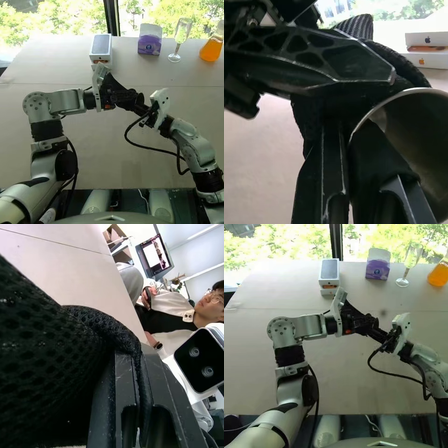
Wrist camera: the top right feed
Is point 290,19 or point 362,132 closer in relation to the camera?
point 362,132

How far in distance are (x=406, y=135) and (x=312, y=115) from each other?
6.7 centimetres

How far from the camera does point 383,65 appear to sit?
0.220 ft

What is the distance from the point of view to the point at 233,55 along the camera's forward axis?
87mm

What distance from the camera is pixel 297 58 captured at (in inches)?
2.77

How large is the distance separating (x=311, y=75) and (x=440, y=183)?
3.15 inches

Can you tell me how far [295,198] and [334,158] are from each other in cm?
1.5

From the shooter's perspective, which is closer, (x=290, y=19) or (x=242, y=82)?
(x=242, y=82)

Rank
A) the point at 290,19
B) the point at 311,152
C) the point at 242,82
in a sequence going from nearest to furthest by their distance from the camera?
the point at 311,152 → the point at 242,82 → the point at 290,19

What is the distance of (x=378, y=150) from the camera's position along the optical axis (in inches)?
2.45

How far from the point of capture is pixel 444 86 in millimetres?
299

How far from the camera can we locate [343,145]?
65mm

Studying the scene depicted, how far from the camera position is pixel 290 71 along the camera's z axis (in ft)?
0.231

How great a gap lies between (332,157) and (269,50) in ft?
0.157

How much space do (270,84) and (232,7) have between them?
5.5cm

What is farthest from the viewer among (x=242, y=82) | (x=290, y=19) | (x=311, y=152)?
(x=290, y=19)

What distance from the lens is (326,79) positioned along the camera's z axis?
0.065 metres

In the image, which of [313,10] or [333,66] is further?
[313,10]

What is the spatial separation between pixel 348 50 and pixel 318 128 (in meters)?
0.030

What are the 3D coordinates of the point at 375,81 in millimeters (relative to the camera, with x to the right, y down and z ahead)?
(12, -10, 64)

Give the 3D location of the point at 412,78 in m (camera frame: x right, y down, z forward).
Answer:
(0.031, -0.013, 0.084)

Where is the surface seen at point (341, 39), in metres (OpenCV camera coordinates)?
(0.002, -0.026, 0.073)

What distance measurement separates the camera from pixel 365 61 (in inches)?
2.69
